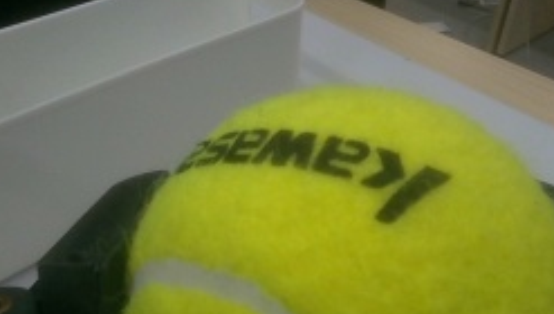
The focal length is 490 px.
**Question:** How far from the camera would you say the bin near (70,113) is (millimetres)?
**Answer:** About 235 mm.

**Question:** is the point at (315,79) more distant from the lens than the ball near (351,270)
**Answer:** Yes.

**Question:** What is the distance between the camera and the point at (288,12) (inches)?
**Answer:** About 11.5 in.

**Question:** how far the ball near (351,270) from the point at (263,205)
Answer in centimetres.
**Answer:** About 1.2 cm.

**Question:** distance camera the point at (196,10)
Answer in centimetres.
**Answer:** About 35.9 cm.

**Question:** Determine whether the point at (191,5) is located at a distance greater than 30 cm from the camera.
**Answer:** Yes.

